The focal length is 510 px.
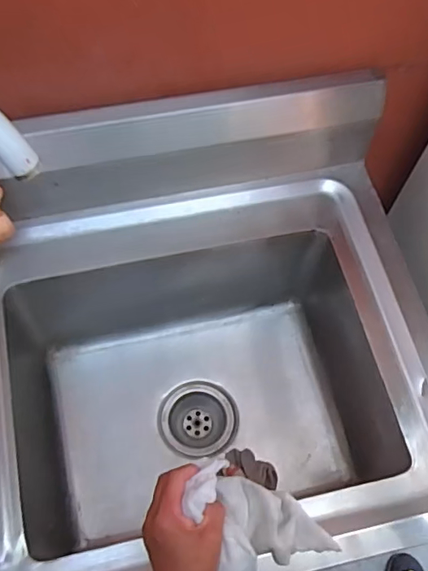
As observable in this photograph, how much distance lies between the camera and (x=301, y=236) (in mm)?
675

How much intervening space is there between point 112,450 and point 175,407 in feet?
0.36

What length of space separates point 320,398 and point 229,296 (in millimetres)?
206

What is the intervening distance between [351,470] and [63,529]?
393 millimetres

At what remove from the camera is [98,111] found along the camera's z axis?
591 millimetres

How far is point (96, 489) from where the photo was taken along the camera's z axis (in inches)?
26.95

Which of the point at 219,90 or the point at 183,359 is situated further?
the point at 183,359

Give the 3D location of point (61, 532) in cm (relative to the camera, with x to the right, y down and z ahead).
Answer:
(-18.6, 30.4, 59.3)

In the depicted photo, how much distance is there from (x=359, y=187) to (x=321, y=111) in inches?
4.17

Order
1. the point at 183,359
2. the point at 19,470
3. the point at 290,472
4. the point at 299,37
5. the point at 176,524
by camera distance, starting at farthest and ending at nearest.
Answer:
the point at 183,359 > the point at 290,472 > the point at 299,37 > the point at 19,470 > the point at 176,524

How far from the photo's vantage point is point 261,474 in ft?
2.20

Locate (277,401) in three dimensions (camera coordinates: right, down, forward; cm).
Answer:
(9.5, 17.8, 75.5)

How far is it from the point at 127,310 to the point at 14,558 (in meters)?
0.39

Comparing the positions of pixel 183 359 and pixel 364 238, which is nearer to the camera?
pixel 364 238

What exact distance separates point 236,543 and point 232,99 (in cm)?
49.5

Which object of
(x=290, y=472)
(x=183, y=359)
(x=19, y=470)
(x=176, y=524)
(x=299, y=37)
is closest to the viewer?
(x=176, y=524)

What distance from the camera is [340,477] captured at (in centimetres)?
69.3

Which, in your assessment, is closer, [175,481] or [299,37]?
[175,481]

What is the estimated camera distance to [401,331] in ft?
1.92

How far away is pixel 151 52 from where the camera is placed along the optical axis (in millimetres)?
575

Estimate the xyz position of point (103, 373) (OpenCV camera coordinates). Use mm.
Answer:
(-166, 137, 759)

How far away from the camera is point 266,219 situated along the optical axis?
2.254 ft

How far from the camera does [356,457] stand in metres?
0.69
